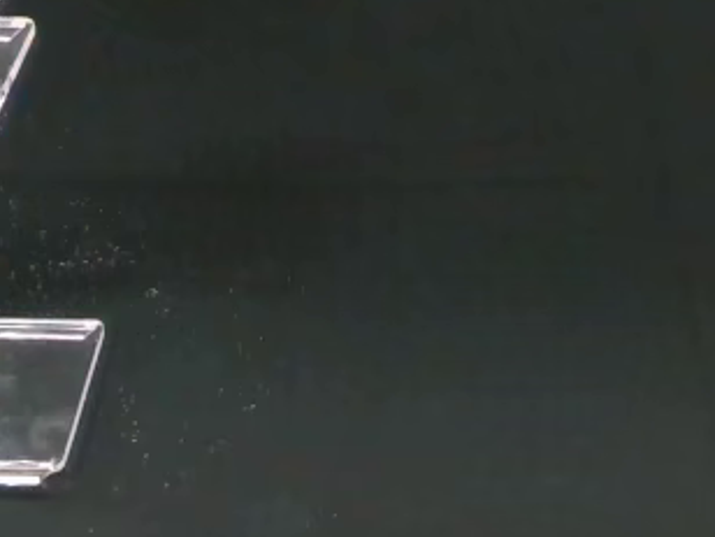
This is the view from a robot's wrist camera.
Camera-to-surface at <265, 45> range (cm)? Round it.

About 91 centimeters from the camera.

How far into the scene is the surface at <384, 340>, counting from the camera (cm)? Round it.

Estimated at 71 centimeters.

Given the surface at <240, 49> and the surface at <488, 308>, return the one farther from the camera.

The surface at <240, 49> is more distant.

